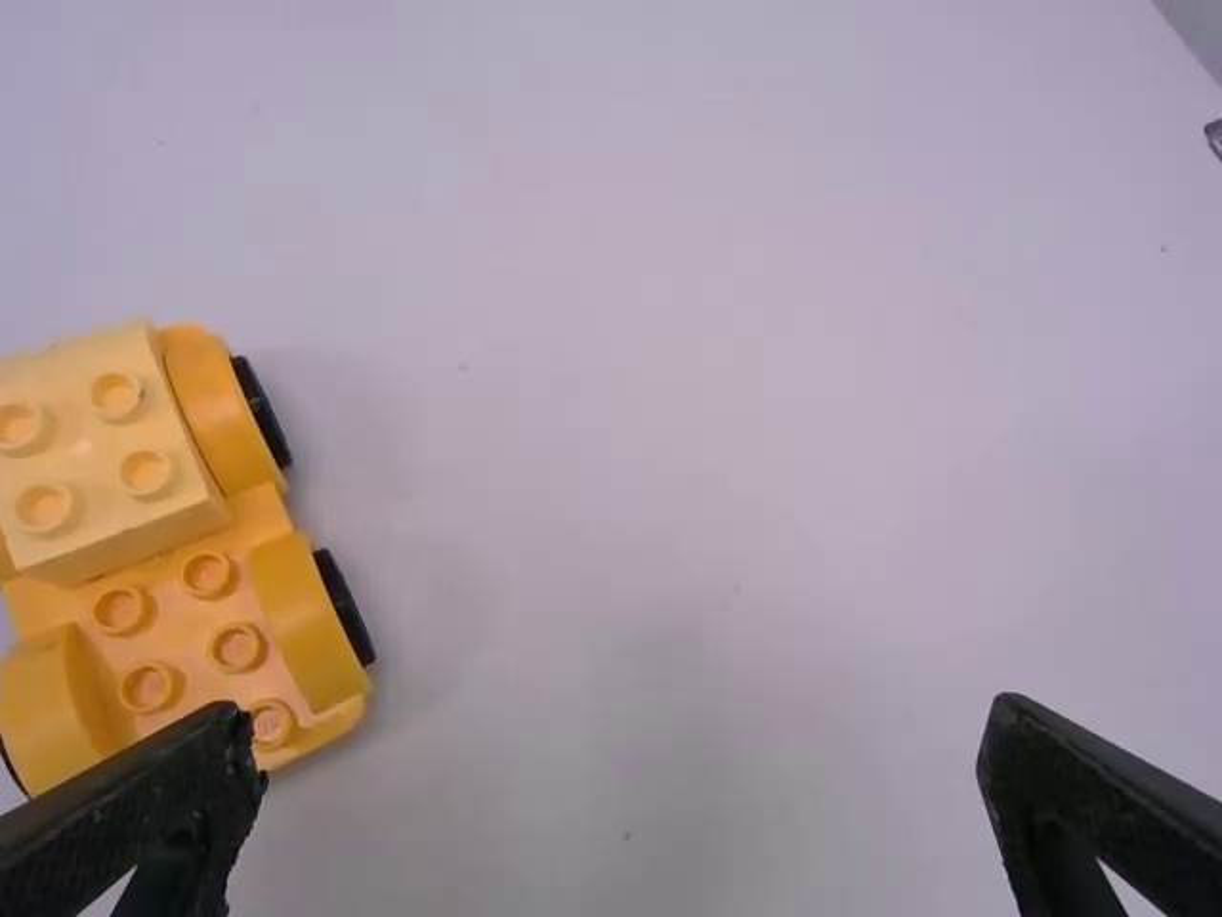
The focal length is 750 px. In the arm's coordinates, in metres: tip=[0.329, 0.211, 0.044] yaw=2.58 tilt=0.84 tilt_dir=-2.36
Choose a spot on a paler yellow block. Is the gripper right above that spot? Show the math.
Paler yellow block: pixel (105, 449)
Where the gripper would land: (536, 745)
Gap right in the image ≈ -0.084 m
Gap up in the image ≈ 0.050 m
Image right, in the arm's axes = (cos(yaw), sin(yaw)) = (cos(2.58), sin(2.58)) = (-0.846, 0.533)
Image up, in the arm's axes = (-sin(yaw), cos(yaw)) = (-0.533, -0.846)
Move = gap right × image right + gap up × image up = -0.084 × (-0.846, 0.533) + 0.050 × (-0.533, -0.846) = (0.044, -0.087) m
New position = tip + move = (0.329, 0.211) + (0.044, -0.087) = (0.373, 0.124) m
Distance to move = √(0.044² + (-0.087)²) = 0.097 m
Lined up (within 0.02 m)? 0.097 ≥ 0.02, so no
